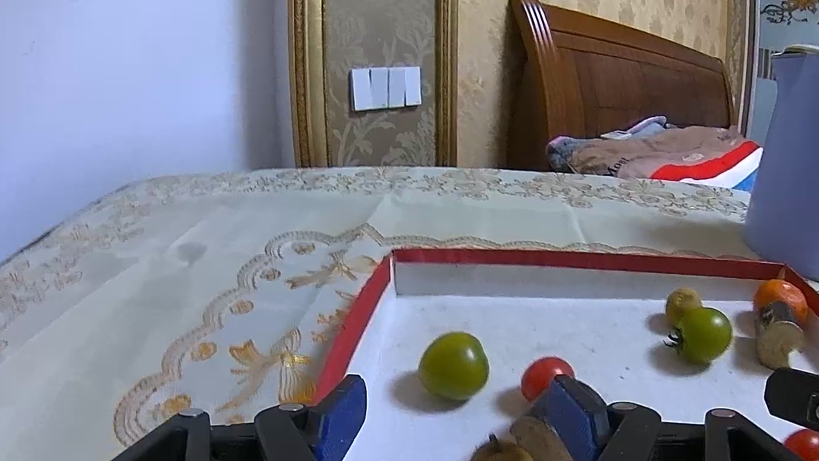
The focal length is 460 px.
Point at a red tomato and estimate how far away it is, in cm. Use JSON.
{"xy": [535, 373], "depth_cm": 21.9}
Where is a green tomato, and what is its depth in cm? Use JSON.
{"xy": [454, 368], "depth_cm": 21.7}
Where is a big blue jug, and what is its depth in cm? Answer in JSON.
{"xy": [818, 189], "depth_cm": 34.1}
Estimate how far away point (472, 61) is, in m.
1.11
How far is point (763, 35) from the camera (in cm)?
262.0
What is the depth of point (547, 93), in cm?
115.7
